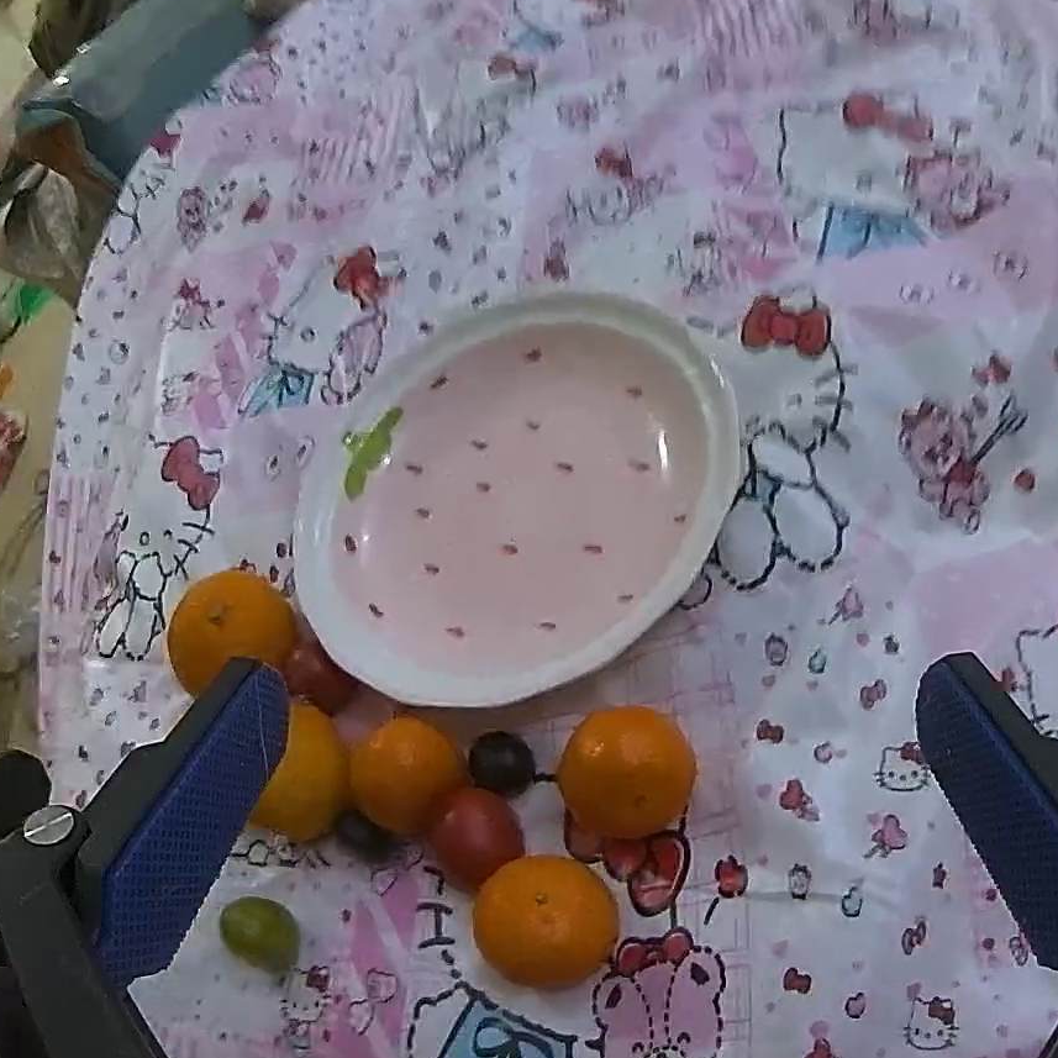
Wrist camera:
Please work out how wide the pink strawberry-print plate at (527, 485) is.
7.6 in

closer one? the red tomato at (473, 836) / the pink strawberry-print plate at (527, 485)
the red tomato

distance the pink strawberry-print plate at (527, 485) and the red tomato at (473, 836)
6.0 in

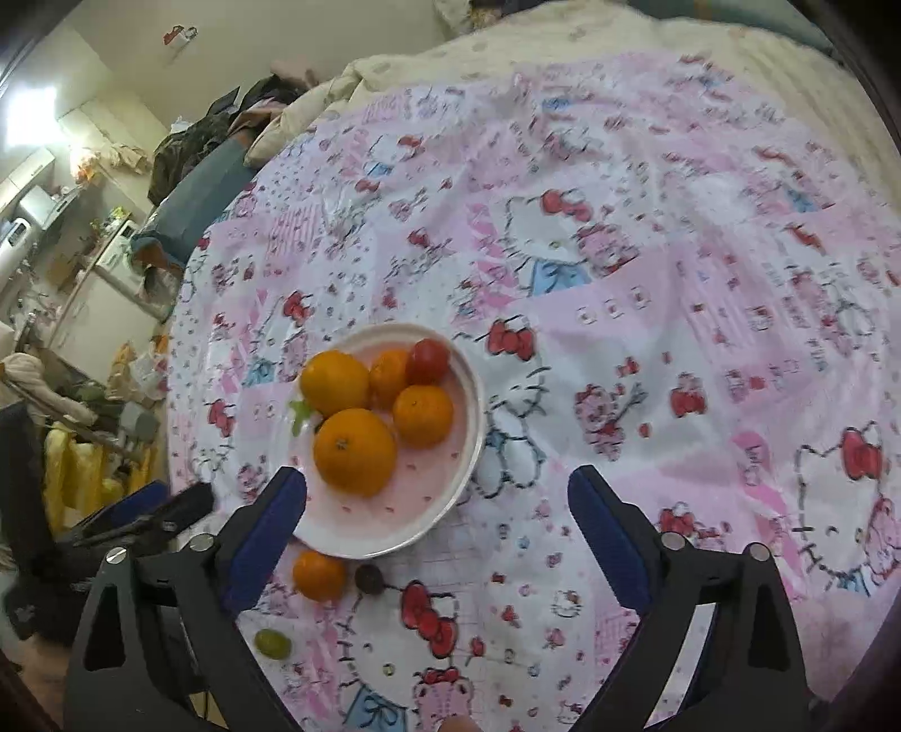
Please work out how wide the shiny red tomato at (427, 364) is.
1.2 in

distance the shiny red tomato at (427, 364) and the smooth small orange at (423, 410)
1.3 in

